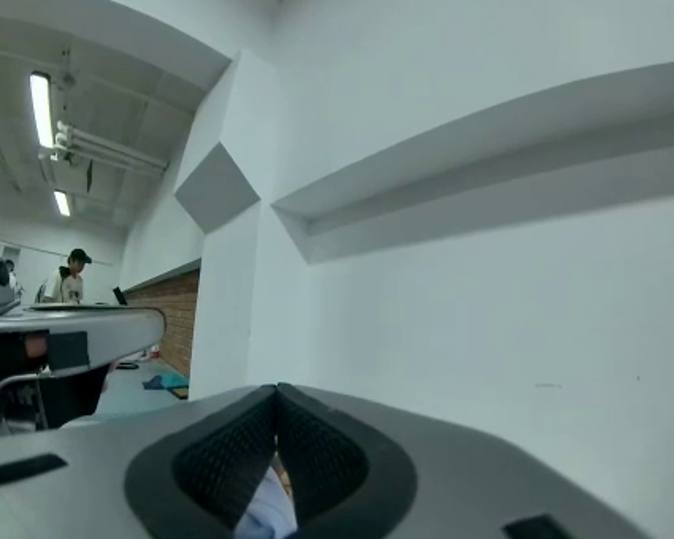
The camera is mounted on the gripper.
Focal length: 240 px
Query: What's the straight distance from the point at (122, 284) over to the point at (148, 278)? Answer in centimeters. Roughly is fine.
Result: 228 cm.
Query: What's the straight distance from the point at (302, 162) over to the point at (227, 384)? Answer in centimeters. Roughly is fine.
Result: 62 cm.
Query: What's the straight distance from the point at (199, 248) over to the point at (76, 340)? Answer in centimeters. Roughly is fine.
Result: 108 cm.
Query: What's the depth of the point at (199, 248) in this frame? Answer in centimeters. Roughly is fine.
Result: 101 cm.
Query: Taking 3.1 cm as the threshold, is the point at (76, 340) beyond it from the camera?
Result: Yes.
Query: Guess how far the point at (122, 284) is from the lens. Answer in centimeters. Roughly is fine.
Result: 296 cm.
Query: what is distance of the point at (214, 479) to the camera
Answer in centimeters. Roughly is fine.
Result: 6 cm.
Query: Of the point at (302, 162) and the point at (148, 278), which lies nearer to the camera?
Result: The point at (302, 162).
